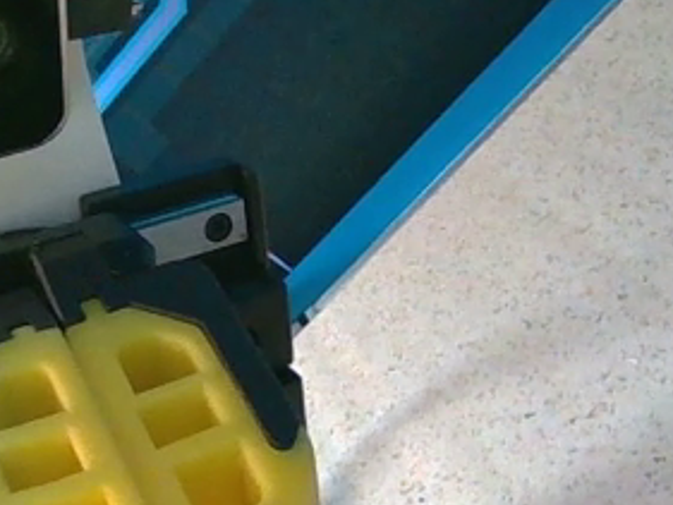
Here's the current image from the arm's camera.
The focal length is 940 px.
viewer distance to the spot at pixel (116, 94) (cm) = 66.6
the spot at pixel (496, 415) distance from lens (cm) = 54.0
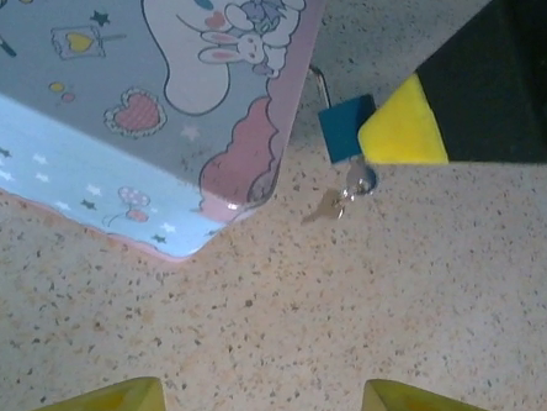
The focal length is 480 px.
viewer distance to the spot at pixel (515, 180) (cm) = 35.7
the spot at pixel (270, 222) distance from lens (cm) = 24.4
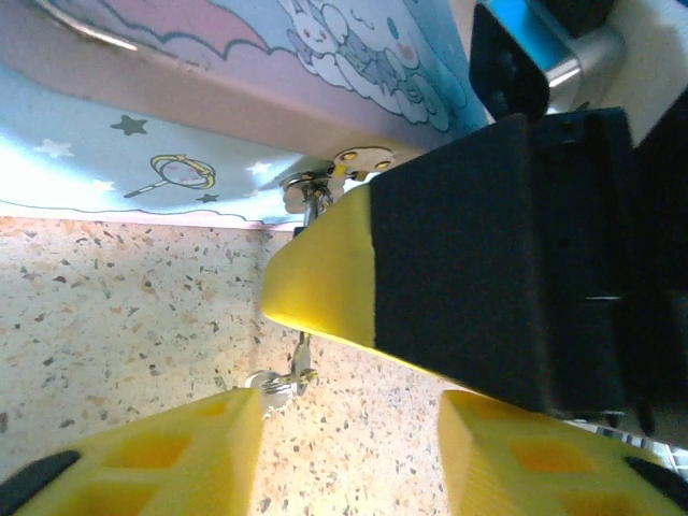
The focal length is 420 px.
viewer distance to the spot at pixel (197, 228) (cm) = 14.7
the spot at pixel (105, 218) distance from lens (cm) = 12.3
